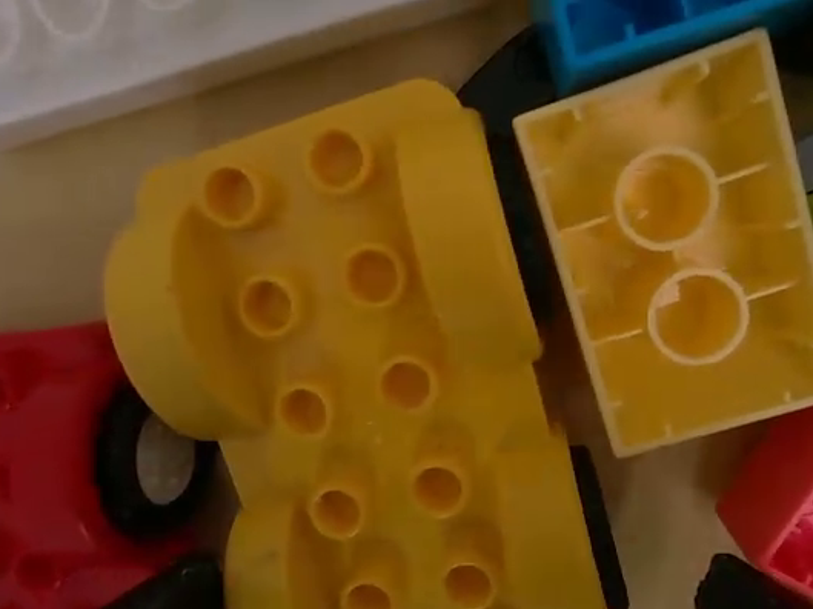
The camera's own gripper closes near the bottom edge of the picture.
How far must the end effector move forward until its tips are level with the black tyre near (x=151, y=463) in inches? Just the number.
Answer: 0.6
Is the arm lined up on the black tyre near (x=151, y=463), give or take 1 inch?
Answer: No
Please say distance from gripper finger tip until the red vehicle near (x=22, y=515). Use inches. Just the number.
Answer: 2.7
